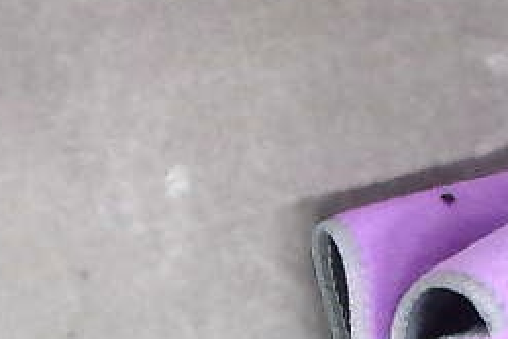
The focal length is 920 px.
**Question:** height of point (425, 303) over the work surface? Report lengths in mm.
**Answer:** 37

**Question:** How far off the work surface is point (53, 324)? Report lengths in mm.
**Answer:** 0

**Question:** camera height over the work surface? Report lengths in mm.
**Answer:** 302

